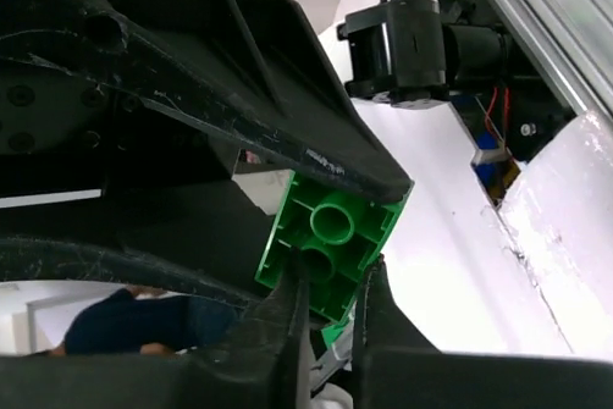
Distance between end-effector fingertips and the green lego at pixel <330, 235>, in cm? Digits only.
2.1
